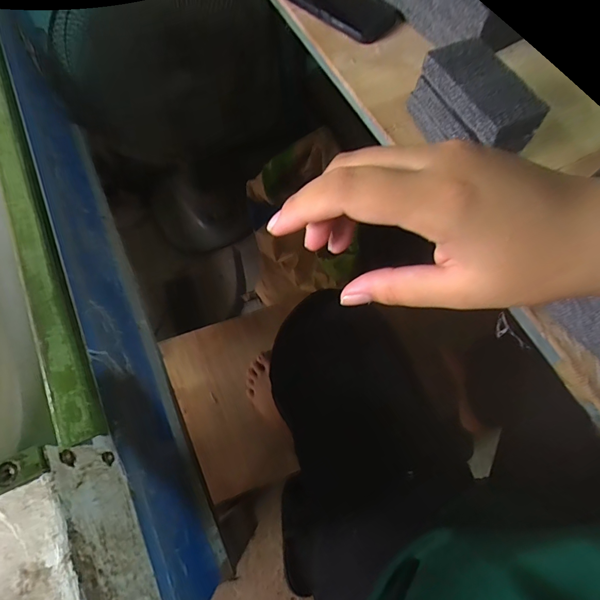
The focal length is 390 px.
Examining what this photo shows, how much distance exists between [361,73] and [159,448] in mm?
537

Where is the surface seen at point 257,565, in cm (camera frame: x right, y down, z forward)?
(-10.4, 65.1, 94.7)

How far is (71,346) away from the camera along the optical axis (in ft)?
1.038

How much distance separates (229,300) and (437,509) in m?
0.883

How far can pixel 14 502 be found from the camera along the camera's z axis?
9.29 inches

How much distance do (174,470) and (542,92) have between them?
26.61 inches

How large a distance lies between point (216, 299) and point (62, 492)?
1.026 m

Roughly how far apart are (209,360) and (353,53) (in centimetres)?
75.2

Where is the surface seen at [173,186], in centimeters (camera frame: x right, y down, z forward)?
(-38.9, -35.0, 119.4)

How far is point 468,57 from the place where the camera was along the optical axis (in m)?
0.416

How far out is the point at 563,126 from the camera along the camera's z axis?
0.493 metres

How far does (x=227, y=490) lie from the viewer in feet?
3.036

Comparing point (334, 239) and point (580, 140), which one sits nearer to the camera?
point (334, 239)

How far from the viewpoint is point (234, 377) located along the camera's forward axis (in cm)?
98.5

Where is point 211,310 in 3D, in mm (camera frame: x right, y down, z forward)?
(-288, 34, 1253)

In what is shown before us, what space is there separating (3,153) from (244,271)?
2.783 ft

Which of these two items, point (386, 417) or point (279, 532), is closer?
point (386, 417)

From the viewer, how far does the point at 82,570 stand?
23.1cm

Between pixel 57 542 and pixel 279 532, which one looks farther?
pixel 279 532

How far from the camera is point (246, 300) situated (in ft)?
4.031

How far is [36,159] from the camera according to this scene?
49.2 cm

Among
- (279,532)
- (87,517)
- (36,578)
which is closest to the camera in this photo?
(36,578)

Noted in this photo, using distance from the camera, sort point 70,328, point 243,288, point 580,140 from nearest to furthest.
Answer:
point 70,328 → point 580,140 → point 243,288
